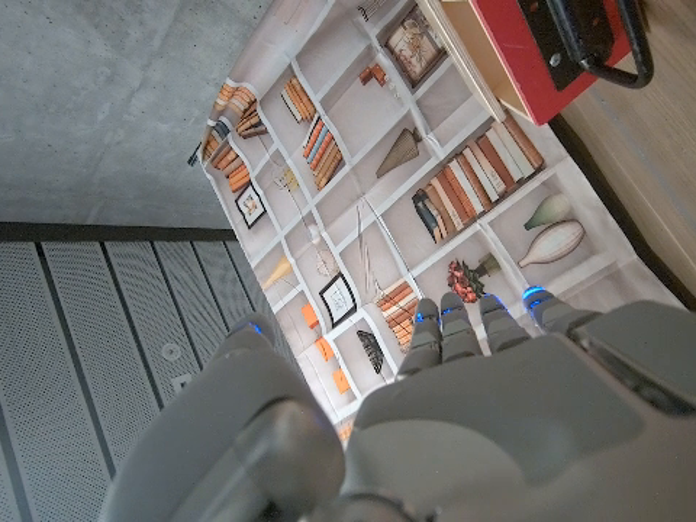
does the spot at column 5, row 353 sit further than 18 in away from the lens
yep
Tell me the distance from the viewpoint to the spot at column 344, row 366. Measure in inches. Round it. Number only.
34
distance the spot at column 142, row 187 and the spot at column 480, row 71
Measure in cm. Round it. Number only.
154
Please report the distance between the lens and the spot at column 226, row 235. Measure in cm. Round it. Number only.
203
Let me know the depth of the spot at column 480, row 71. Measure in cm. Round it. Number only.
33
